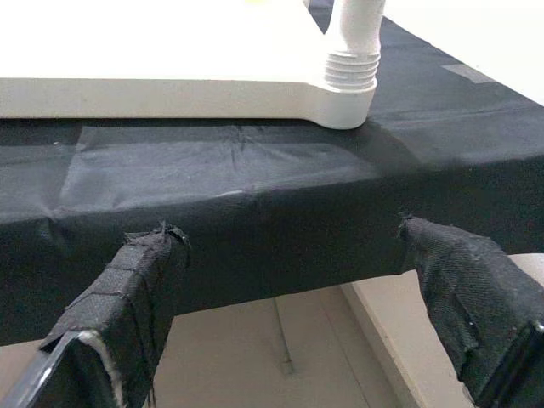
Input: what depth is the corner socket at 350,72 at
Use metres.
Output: 0.260 m.
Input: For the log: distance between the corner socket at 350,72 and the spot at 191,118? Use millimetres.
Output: 137 mm.
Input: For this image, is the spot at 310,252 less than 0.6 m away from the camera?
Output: Yes.
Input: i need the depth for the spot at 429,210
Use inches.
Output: 10.2 in.
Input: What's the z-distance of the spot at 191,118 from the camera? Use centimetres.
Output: 29.7 cm.
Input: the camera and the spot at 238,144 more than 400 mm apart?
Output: No.
